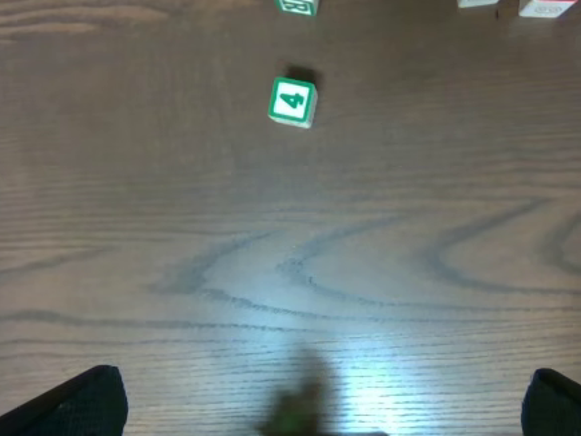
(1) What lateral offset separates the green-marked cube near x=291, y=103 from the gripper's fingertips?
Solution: Left: 21 millimetres
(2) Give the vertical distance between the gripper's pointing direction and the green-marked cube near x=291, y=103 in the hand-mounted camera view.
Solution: Up: 19 millimetres
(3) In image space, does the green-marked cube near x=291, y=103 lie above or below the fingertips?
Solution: Above
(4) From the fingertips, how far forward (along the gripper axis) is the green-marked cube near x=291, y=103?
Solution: 257 millimetres
